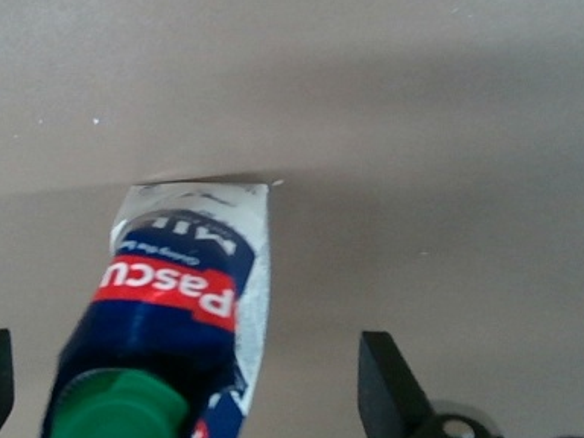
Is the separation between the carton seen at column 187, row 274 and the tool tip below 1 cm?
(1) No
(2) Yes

(1)

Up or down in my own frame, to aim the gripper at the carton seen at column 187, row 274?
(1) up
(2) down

(1)

